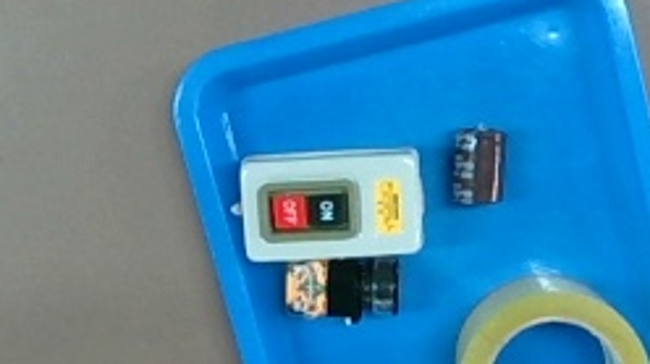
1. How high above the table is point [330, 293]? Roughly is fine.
Approximately 31 mm.
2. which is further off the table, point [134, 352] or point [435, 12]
Point [435, 12].
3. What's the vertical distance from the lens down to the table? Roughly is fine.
Approximately 606 mm.
